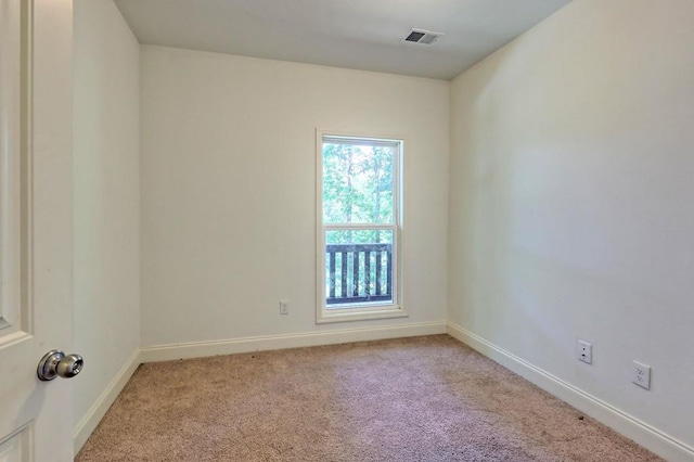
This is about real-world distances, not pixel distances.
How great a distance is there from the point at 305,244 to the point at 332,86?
1423 mm

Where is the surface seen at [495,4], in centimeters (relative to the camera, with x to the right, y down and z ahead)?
(92, -141, 216)

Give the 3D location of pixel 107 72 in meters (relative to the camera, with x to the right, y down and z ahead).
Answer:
(-1.42, -0.95, 2.06)

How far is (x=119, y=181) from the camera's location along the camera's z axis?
7.45ft

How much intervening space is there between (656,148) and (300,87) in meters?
2.46

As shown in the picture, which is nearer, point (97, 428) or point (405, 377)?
point (97, 428)

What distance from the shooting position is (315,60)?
2938mm

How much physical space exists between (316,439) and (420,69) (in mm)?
2984

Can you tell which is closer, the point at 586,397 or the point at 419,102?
the point at 586,397

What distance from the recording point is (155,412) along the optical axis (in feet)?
6.61

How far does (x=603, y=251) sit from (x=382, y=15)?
199 cm

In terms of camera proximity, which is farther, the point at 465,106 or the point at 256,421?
the point at 465,106

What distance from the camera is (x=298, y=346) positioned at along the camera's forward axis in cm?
303

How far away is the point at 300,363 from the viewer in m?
2.70

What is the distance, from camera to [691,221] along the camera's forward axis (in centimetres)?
157

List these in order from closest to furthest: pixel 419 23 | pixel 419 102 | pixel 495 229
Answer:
pixel 419 23 → pixel 495 229 → pixel 419 102

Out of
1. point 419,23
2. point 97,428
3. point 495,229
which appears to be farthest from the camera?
point 495,229

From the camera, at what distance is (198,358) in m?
2.79

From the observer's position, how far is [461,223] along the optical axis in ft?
10.6

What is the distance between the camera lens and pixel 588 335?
205 centimetres

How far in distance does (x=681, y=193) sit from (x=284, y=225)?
251 centimetres

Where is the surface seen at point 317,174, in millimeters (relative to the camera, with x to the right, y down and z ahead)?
(-262, -499, 3041)

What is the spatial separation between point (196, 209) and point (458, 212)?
7.61ft
